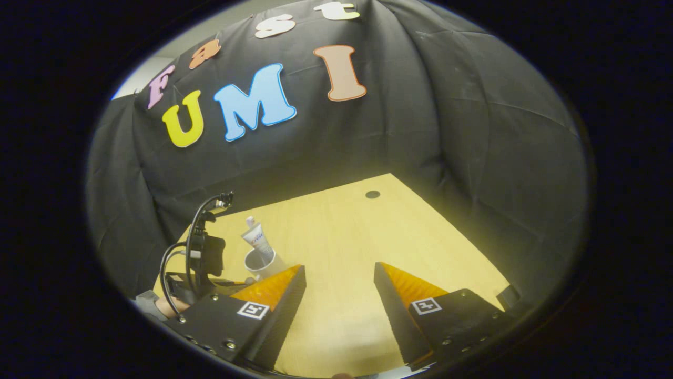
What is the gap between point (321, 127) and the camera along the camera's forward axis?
617mm

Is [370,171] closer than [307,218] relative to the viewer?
No

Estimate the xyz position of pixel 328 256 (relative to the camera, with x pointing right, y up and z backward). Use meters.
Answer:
(-0.021, -0.172, -0.390)

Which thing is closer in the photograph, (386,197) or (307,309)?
(307,309)

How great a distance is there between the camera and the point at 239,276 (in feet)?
1.150

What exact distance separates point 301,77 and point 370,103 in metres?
0.305

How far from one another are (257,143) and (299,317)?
698 mm

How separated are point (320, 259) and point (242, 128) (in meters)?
0.652

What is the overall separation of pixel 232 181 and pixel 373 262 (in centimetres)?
72.9

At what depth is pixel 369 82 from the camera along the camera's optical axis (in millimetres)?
526

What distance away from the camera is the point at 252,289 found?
0.305 ft

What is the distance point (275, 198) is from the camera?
762 mm

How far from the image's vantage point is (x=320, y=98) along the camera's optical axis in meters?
0.556

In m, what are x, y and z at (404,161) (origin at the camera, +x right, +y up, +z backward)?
(0.287, 0.160, -0.672)

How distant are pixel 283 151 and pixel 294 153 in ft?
0.157

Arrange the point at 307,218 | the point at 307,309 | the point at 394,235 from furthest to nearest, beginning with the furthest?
the point at 307,218, the point at 394,235, the point at 307,309

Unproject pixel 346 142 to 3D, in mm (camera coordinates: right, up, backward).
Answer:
(38, 235, -656)

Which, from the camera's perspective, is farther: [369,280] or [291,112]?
[291,112]

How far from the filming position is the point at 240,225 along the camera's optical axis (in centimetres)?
60.1

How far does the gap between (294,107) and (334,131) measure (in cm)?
19.7

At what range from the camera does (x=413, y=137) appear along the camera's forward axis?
605 mm

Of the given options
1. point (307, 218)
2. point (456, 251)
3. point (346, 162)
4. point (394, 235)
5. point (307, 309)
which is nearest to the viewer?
point (307, 309)

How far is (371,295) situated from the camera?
0.877ft
